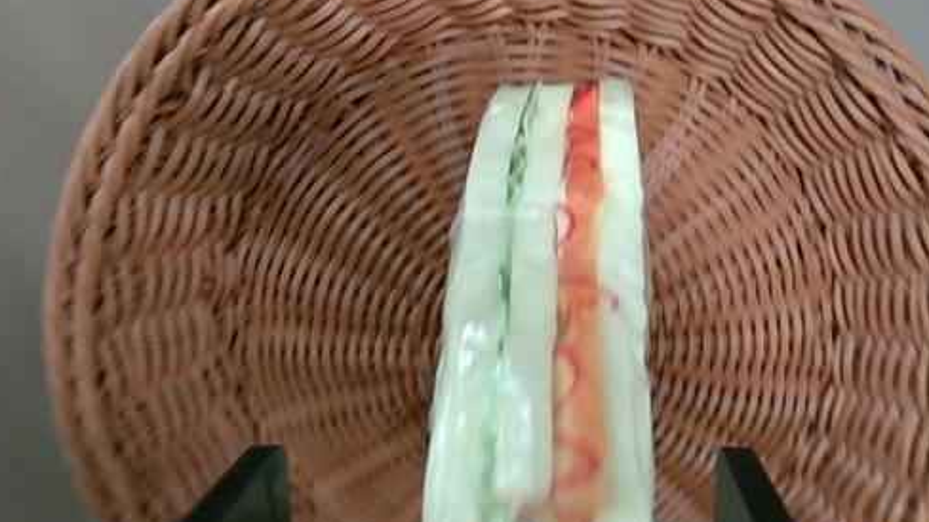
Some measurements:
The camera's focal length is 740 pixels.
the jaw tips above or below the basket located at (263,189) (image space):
below
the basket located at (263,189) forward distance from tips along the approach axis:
11 cm
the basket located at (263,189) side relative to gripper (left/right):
left
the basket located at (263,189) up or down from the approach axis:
up
